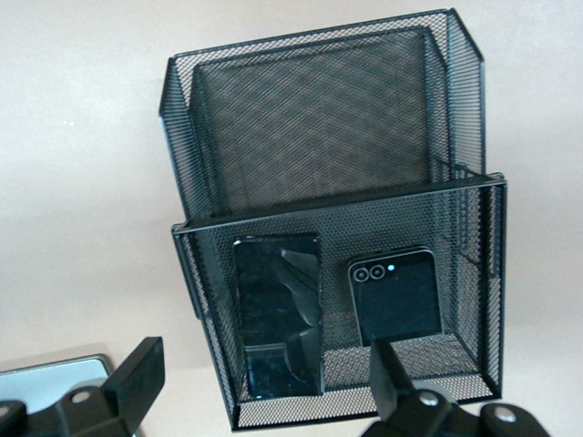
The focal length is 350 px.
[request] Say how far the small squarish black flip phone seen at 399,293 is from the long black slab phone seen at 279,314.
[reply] 10.3 cm.
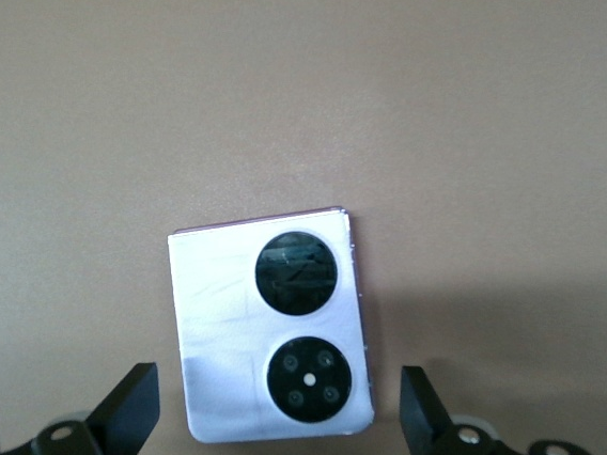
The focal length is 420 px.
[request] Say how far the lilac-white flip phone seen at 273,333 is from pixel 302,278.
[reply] 2.5 cm.
